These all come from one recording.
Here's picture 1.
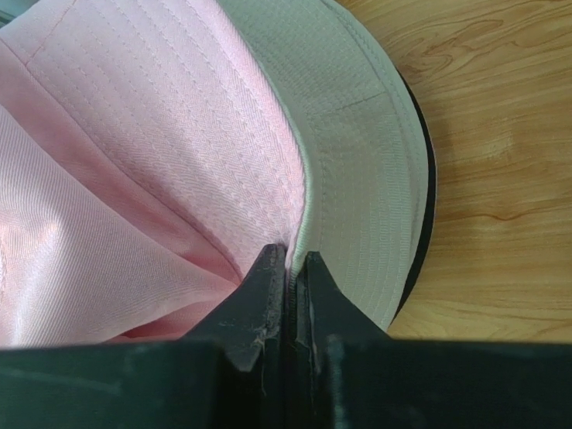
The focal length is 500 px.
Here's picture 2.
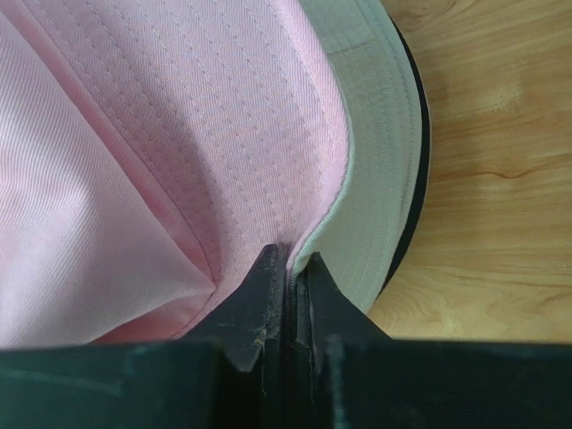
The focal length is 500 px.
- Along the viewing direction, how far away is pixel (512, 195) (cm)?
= 26.9
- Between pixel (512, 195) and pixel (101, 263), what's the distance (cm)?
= 21.5
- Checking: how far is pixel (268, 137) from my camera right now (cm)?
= 15.6
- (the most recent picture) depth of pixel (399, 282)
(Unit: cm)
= 30.9
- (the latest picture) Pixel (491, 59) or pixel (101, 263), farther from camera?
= pixel (491, 59)
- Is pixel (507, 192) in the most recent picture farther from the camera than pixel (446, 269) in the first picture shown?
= No
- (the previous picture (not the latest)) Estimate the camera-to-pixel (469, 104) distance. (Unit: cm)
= 32.3
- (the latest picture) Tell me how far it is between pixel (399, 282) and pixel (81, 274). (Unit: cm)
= 20.4
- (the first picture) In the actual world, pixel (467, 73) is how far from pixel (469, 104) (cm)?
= 2.2
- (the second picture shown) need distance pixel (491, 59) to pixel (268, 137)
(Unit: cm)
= 19.1
